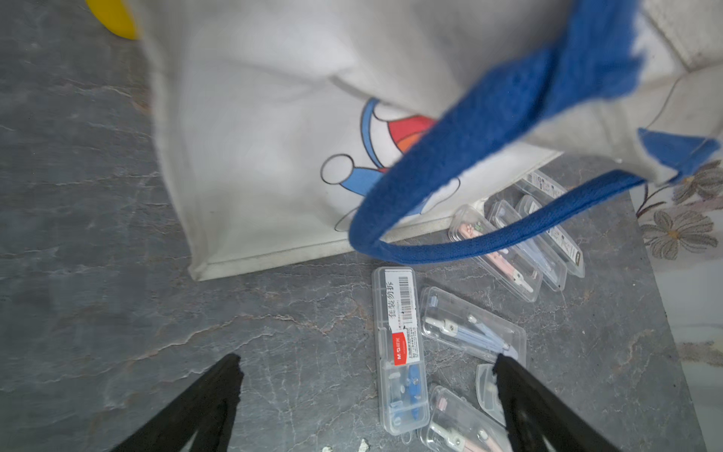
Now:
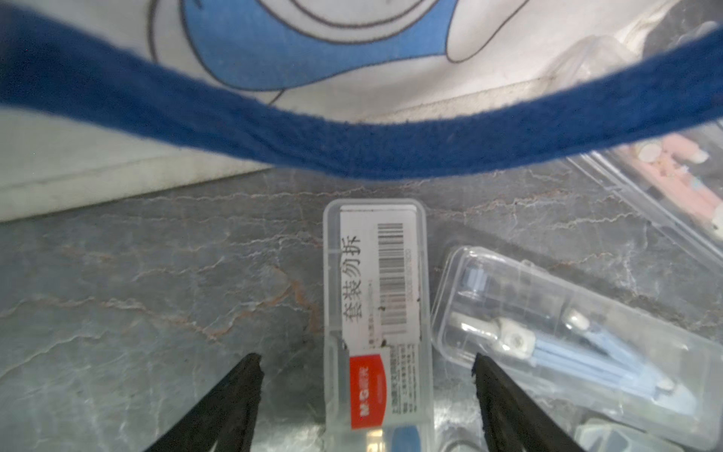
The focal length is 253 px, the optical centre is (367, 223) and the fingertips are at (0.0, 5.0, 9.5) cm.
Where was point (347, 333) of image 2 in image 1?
[390, 323]
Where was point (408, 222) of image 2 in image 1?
[409, 276]
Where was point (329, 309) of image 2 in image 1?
[382, 313]
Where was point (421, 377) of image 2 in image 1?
[418, 342]
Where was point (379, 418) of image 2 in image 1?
[404, 360]
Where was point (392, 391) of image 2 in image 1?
[408, 348]
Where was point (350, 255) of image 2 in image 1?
[389, 290]
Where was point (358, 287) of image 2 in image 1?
[393, 303]
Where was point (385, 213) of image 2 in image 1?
[401, 272]
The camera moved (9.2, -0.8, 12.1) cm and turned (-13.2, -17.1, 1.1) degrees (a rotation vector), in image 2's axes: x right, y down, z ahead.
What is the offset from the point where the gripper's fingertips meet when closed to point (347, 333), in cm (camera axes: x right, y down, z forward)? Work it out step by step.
In image 1: (390, 323)
Lens distortion: small
With the camera's turn undone = (390, 323) rotated by (13.2, 17.1, -1.1) degrees = (468, 263)
Shift in x = 468 - 347 = 121 px
Pixels from centre = 468 - 367 = 101 px
Depth = (focal length * move right - pixels from centre * move ahead) / shift = (253 * 9.2 - 101 * 12.1) / 121 = (2327.6 - 1222.1) / 121 = 1105.5 / 121 = 9.1 cm
Right of the camera ≈ -0.7 cm
Down from the camera ≈ 3.8 cm
Offset = (right, down, depth) - fingertips = (-0.7, 3.8, 9.1) - (0.0, 5.0, 9.5) = (-0.7, -1.2, -0.4) cm
Between the fingers? maybe
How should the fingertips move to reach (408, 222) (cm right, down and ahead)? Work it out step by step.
In image 1: (409, 276)
Lens distortion: small
With the camera's turn undone = (409, 276) rotated by (13.2, 17.1, -1.1) degrees = (492, 217)
Shift in x = 492 - 408 = 84 px
Pixels from centre = 492 - 367 = 125 px
Depth = (focal length * move right - pixels from centre * move ahead) / shift = (253 * 9.2 - 125 * 12.1) / 84 = (2327.6 - 1512.5) / 84 = 815.1 / 84 = 9.7 cm
Right of the camera = (x - centre x) * depth / focal length = (408 - 367) * 9.7 / 253 = 1.6 cm
Down from the camera = (y - centre y) * depth / focal length = (222 - 223) * 9.7 / 253 = 0.0 cm
Offset = (right, down, depth) - fingertips = (1.6, 0.0, 9.7) - (0.0, 5.0, 9.5) = (1.6, -5.0, 0.2) cm
Between the fingers? no
